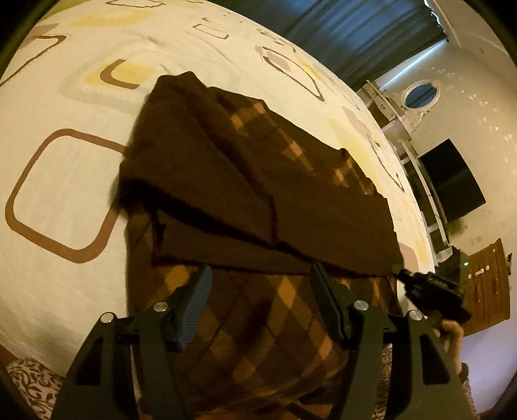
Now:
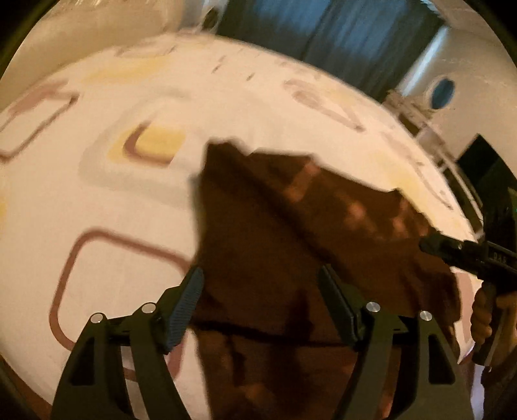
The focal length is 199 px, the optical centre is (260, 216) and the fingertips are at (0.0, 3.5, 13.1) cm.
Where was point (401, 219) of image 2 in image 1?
[344, 172]
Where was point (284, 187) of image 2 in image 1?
[228, 114]
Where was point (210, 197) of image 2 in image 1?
[159, 110]
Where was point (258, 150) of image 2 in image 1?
[212, 87]
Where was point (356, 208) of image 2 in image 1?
[294, 146]
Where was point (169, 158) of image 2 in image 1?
[136, 85]
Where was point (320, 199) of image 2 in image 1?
[261, 130]
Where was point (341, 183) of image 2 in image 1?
[286, 126]
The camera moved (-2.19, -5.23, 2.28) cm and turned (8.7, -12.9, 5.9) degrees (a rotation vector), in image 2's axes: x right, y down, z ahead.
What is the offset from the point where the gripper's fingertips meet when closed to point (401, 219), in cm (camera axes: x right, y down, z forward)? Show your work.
Match in image 1: (344, 172)
Lens distortion: too large to triangulate
Depth: about 26.3 cm
Right of the camera: about 22.9 cm
Down from the camera: about 0.4 cm
Offset = (right, down, depth) - fingertips = (22.9, 0.4, 26.3) - (0.0, 3.5, 13.1) = (22.9, -3.1, 13.2) cm
Between the fingers? no
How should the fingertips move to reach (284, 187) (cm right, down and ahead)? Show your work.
Match in image 1: (228, 114)
Lens distortion: too large to triangulate
Depth: about 19.6 cm
Right of the camera = (x - centre x) * depth / focal length = (284 - 260) * 19.6 / 199 = 2.4 cm
Down from the camera = (y - centre y) * depth / focal length = (187 - 216) * 19.6 / 199 = -2.9 cm
Offset = (right, down, depth) - fingertips = (2.4, -2.9, 19.6) - (0.0, 3.5, 13.1) = (2.4, -6.4, 6.5) cm
Between the fingers? no
